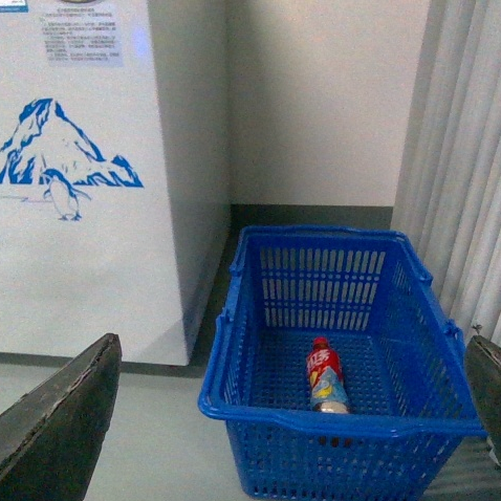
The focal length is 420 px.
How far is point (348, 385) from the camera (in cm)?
77.1
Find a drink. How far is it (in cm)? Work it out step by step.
Location: (327, 375)
Endpoints: (308, 378), (341, 374)
Apparent size = √((341 − 308)² + (378 − 374)²) = 33 px
Physical size ≈ 6.0 cm
Depth = focal length × physical size ÷ apparent size = 420 × 6.0 ÷ 33 = 76.4 cm
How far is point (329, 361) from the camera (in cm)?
75.9
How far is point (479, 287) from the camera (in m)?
0.727
